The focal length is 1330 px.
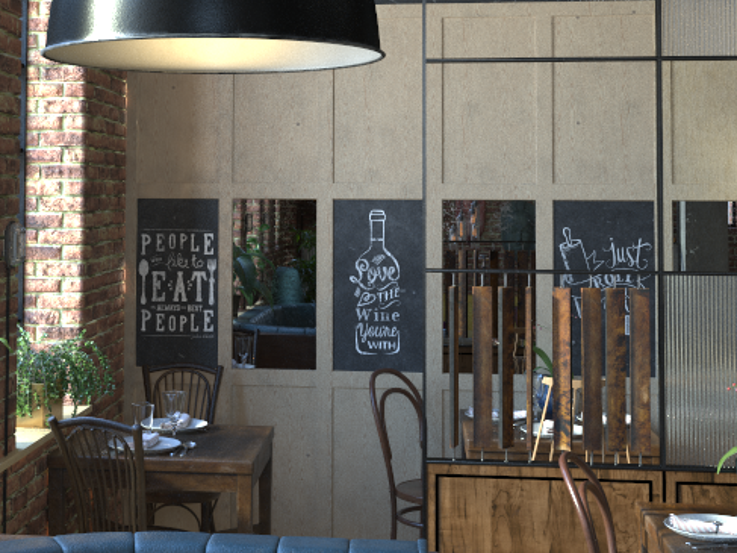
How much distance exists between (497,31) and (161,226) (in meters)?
1.75

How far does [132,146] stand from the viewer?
6035 millimetres

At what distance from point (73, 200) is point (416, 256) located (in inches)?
63.3

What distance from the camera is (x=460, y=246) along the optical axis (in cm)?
603

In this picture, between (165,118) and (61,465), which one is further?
(165,118)

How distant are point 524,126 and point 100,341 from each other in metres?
2.08

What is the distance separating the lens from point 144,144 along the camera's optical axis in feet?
19.8

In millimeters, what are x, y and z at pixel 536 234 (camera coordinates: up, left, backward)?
(193, -735, -6014)

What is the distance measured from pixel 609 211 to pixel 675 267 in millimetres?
369

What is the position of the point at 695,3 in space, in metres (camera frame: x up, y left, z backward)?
(0.85, -1.02, -4.23)

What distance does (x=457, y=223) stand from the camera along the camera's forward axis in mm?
6021

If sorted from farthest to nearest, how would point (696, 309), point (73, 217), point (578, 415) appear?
1. point (578, 415)
2. point (73, 217)
3. point (696, 309)

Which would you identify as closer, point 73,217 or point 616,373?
point 616,373

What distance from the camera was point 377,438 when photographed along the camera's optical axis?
6087 millimetres

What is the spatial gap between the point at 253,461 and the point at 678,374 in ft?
4.85

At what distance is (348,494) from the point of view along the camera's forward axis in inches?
240

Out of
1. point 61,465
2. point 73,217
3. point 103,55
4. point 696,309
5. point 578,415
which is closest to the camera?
point 103,55

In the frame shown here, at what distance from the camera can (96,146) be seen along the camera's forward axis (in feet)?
17.8

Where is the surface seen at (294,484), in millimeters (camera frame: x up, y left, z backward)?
(-923, 336, -6110)

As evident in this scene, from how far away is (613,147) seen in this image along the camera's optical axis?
598cm

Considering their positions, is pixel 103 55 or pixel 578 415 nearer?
pixel 103 55

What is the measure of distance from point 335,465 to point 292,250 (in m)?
0.97

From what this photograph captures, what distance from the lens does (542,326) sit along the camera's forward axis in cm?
597
